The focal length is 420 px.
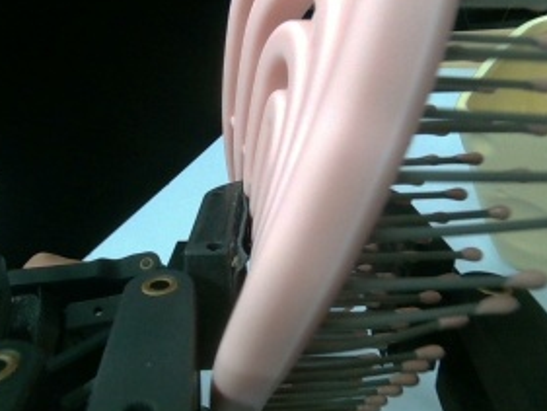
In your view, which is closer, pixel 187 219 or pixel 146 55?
pixel 187 219

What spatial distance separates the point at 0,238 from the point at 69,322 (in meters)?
1.054

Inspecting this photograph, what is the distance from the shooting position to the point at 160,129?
3.803 ft

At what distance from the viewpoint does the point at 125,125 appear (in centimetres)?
109.8

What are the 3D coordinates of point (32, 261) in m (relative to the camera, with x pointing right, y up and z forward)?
(-0.091, -0.021, 0.156)

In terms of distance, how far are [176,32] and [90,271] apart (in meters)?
1.086

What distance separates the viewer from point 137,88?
1.087m

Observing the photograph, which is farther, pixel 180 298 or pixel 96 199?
pixel 96 199

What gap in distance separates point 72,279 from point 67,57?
39.35 inches

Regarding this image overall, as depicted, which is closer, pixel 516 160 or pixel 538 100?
pixel 516 160

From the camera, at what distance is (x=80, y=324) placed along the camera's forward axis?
139 mm

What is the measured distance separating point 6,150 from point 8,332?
1.004 meters

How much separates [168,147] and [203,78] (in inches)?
8.55

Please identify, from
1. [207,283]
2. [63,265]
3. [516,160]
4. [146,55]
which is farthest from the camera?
[146,55]

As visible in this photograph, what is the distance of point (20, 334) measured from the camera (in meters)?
0.131

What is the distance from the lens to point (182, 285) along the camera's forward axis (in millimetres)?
70

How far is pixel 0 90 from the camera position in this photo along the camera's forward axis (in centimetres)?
91.7

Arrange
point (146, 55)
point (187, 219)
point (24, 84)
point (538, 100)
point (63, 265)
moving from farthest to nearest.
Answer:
point (146, 55) > point (24, 84) > point (187, 219) > point (538, 100) > point (63, 265)

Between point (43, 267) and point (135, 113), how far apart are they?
1033 mm

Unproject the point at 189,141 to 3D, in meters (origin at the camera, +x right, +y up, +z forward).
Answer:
(-0.245, 0.188, 1.222)

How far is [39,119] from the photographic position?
38.51 inches

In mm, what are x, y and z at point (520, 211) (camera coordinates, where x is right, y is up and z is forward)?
(111, -3, 193)

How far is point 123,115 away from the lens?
1.088 m
